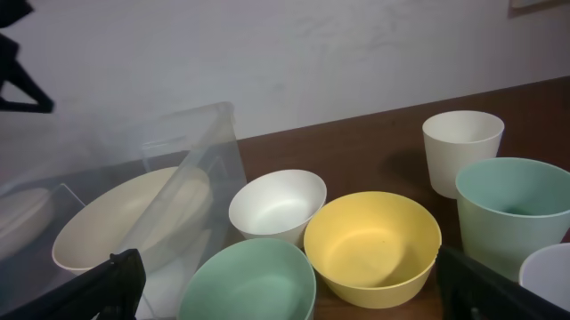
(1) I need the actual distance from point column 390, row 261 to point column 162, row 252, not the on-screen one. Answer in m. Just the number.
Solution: 0.215
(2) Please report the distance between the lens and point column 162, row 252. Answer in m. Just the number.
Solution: 0.253
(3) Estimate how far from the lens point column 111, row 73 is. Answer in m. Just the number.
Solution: 0.605
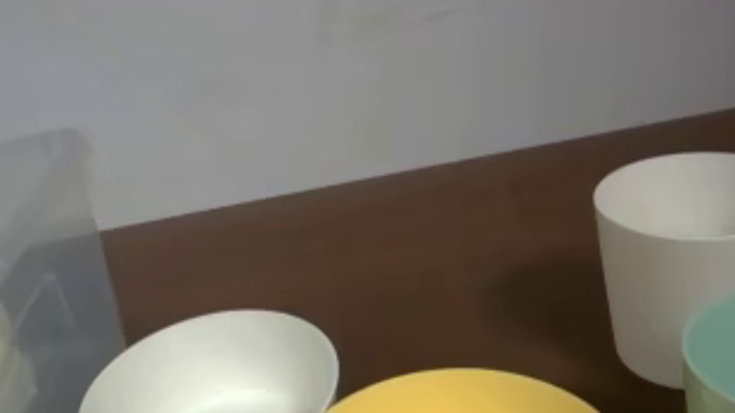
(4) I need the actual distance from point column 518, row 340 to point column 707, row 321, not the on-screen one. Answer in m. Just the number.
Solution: 0.148
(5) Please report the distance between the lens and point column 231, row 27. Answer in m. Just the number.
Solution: 0.570
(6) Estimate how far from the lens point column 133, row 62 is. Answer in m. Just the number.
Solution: 0.573
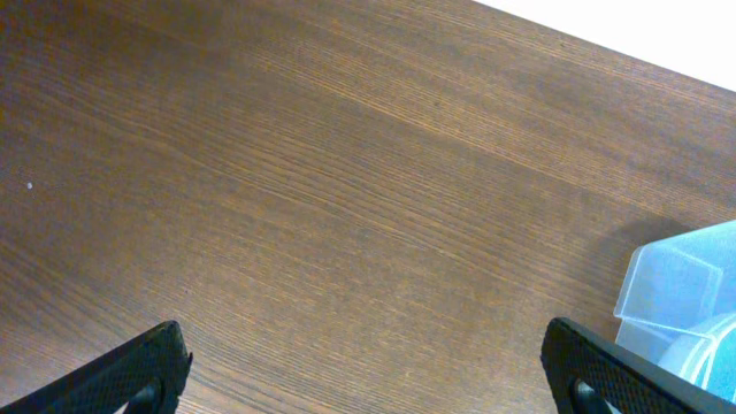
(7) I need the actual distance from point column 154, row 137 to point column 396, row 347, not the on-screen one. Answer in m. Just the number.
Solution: 0.273
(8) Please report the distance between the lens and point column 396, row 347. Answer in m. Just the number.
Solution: 0.295
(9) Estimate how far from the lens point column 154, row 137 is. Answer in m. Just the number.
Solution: 0.324
